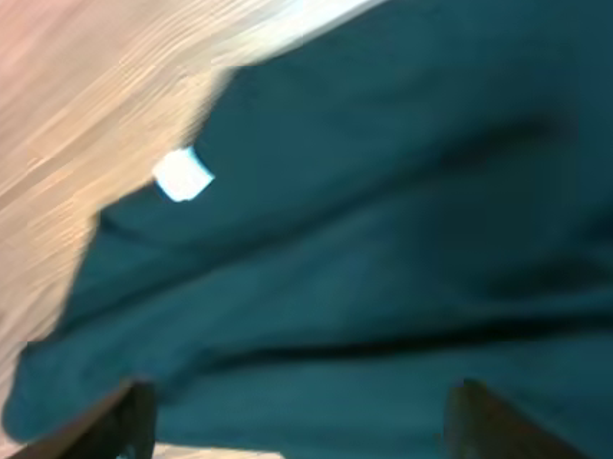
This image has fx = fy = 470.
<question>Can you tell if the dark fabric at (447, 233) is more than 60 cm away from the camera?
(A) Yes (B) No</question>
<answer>B</answer>
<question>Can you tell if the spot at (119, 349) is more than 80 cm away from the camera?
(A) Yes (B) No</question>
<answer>B</answer>
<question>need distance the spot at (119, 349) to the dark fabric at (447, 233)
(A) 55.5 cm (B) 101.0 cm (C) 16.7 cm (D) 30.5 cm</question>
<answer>D</answer>
